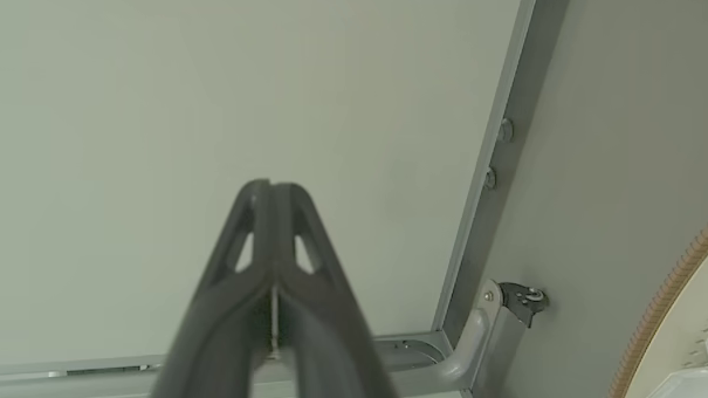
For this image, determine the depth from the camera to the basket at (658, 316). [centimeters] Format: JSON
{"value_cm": 48.5}
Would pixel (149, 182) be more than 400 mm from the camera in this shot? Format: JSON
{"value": true}
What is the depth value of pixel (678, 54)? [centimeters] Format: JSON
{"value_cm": 62.8}
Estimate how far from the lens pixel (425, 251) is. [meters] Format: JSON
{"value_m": 0.964}
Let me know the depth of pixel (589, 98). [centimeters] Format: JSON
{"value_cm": 76.2}
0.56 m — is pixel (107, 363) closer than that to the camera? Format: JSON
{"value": false}
